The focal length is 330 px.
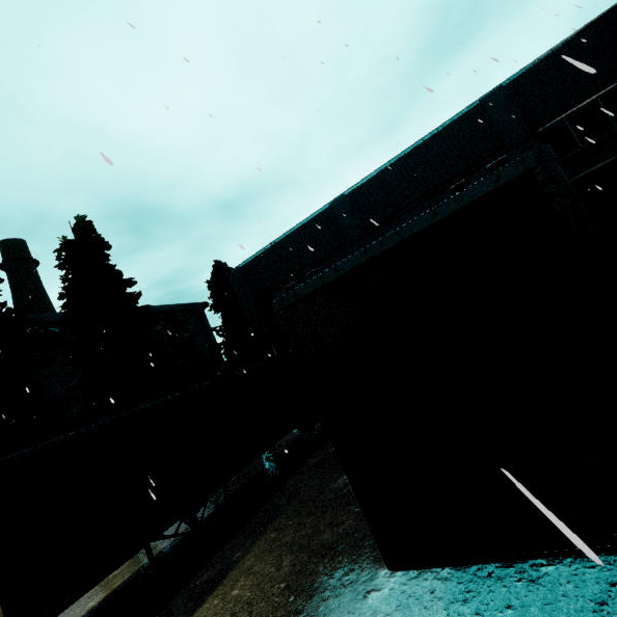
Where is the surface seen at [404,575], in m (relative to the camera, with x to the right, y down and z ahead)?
(1.21, 3.38, 4.20)

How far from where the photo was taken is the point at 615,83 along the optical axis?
40.6ft

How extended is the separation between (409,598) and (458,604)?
0.59 meters

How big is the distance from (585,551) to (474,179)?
2.19m

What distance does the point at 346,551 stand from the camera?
5.25m

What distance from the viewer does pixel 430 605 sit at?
3624mm

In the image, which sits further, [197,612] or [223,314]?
[223,314]

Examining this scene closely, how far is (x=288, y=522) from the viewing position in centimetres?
713

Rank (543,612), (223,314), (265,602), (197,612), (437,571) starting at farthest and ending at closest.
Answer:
(223,314) > (197,612) > (265,602) > (437,571) > (543,612)

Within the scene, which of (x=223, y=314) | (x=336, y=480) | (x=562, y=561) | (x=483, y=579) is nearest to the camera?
(x=562, y=561)

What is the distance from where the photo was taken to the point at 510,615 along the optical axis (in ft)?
10.3

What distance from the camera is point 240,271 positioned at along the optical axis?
21.0m

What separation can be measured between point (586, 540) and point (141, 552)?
1121cm

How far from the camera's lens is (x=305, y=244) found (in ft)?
62.1

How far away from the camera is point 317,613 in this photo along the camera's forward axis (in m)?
4.25

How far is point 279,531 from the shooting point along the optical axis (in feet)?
22.7

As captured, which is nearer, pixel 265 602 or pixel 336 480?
pixel 265 602

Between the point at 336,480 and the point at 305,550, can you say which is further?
the point at 336,480

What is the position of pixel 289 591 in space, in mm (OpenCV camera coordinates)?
(-286, 4167, 4920)

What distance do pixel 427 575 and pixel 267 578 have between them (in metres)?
2.84

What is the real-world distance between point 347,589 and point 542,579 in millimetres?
2370

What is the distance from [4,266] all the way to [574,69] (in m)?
49.1

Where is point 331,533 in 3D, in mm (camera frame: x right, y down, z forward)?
(415, 4007, 5945)
